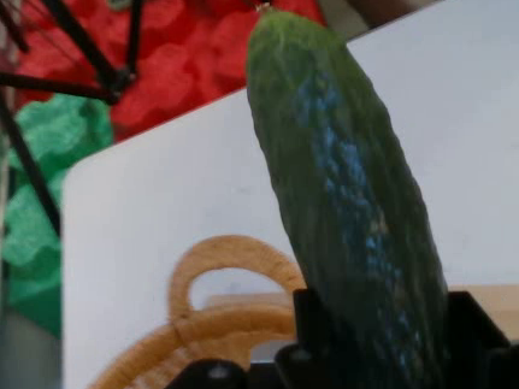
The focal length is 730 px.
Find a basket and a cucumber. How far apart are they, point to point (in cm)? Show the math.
Basket: pixel (217, 331), depth ≈ 49.9 cm
Cucumber: pixel (353, 213), depth ≈ 16.1 cm
Offset across the image ≈ 9.7 cm
Depth offset = 49.9 - 16.1 = 33.8 cm
Straight-line distance = √(offset across the image² + depth offset²) = √(9.7² + 33.8²) = 35.2 cm
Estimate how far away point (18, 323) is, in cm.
92.6
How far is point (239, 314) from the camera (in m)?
0.486
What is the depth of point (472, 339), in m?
0.152
